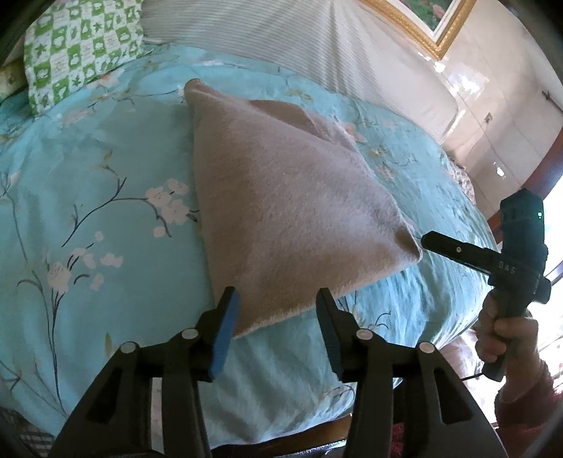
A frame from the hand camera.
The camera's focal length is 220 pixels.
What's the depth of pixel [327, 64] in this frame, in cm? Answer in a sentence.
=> The depth of pixel [327, 64] is 49.2 centimetres.
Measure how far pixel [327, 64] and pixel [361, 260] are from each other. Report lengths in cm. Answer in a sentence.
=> Pixel [327, 64] and pixel [361, 260] sit about 62.7 centimetres from each other.
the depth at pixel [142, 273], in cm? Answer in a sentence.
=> Relative to the camera, pixel [142, 273] sits at a depth of 13.8 centimetres.
